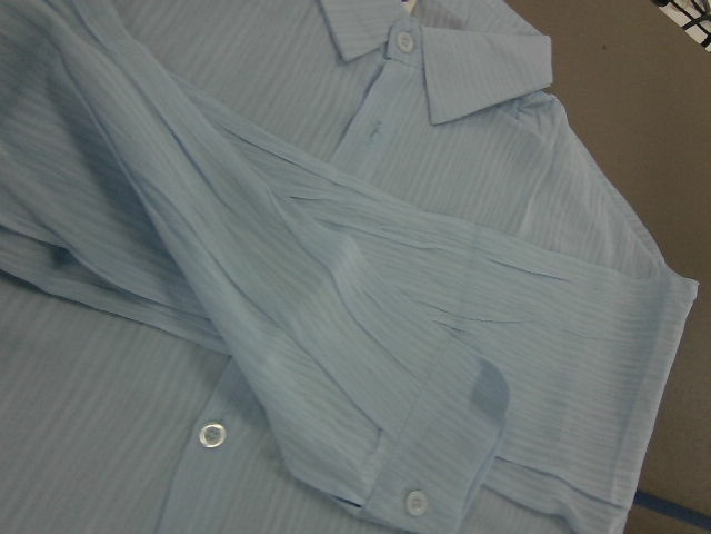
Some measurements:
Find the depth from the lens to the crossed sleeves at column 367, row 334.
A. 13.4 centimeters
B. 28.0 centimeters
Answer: B
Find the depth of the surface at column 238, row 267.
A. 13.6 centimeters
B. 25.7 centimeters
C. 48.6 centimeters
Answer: B
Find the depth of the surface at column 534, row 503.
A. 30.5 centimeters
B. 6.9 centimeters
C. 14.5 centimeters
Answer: A
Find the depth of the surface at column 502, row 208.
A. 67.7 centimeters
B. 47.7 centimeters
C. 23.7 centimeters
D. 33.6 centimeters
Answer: D
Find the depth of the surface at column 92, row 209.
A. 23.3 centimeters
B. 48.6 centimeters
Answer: A
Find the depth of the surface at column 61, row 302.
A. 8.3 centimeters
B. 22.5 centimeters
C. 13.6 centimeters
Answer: B
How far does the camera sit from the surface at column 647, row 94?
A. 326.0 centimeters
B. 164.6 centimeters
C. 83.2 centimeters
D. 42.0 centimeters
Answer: D
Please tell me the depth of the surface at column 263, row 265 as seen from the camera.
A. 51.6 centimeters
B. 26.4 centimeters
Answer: B
